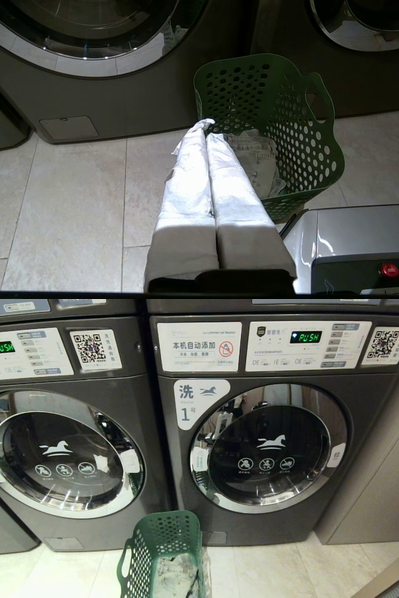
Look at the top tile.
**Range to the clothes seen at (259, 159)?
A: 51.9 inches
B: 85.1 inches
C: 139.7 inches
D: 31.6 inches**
D: 31.6 inches

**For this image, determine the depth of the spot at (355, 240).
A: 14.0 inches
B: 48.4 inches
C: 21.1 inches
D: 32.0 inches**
C: 21.1 inches

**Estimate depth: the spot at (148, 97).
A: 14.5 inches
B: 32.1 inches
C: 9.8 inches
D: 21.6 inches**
B: 32.1 inches

